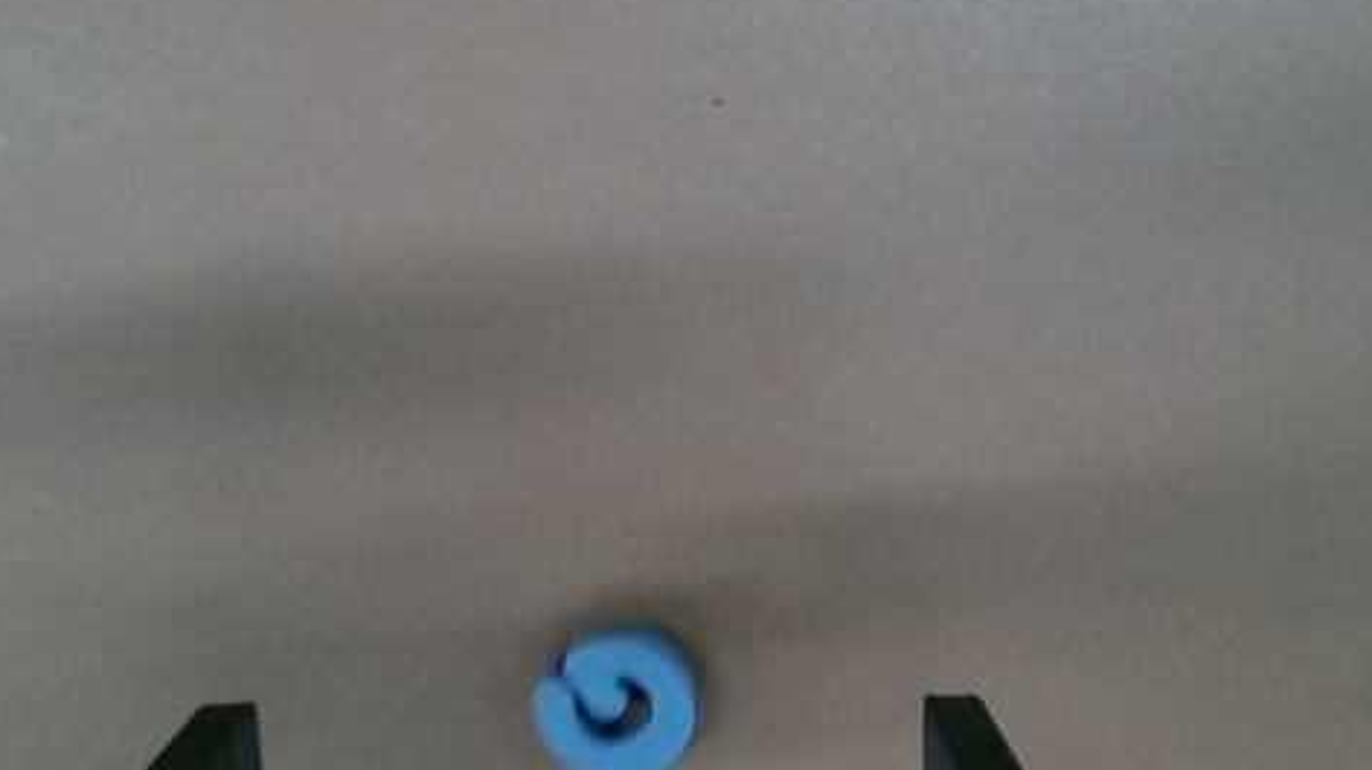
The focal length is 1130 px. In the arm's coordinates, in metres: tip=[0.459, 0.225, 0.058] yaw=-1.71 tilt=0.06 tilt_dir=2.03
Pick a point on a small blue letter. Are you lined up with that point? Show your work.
Small blue letter: pixel (614, 701)
Going straight down, the gripper lands at: (627, 554)
Offset right in the picture ≈ -0.003 m
Offset up in the picture ≈ -0.029 m
Picture right, in the arm's axes = (cos(yaw), sin(yaw)) = (cos(-1.71), sin(-1.71)) = (-0.139, -0.990)
Picture up, in the arm's axes = (-sin(yaw), cos(yaw)) = (0.990, -0.139)
Move = offset right × picture right + offset up × picture up = -0.003 × (-0.139, -0.990) + (-0.029) × (0.990, -0.139) = (-0.028, 0.007) m
Target = tip + move = (0.459, 0.225) + (-0.028, 0.007) = (0.431, 0.232) m
Length of the move = √((-0.028)² + 0.007²) = 0.029 m
Lined up (within 0.02 m)? 0.029 ≥ 0.02, so no
